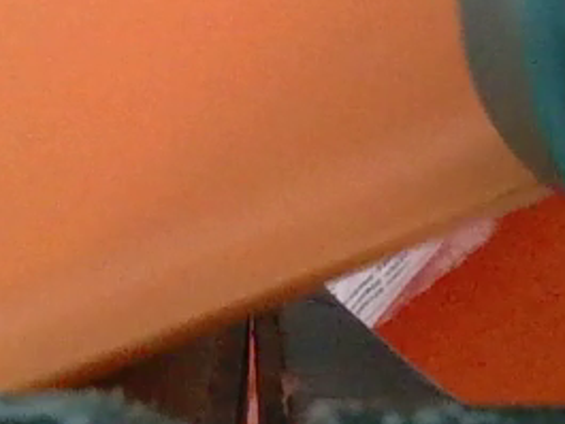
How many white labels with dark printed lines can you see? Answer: I can see one white label with dark printed lines.
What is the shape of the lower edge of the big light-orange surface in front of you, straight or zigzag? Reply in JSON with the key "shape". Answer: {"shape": "straight"}
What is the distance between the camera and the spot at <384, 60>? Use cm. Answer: Around 7.3 cm
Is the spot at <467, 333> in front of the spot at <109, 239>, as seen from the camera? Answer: No
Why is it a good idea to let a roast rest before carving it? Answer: Resting lets the juices settle back into the meat, so less runs out when it's cut.
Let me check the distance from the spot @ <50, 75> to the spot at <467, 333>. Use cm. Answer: Around 16.1 cm
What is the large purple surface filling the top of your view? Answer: It's orange, not purple; I can't tell what it is.
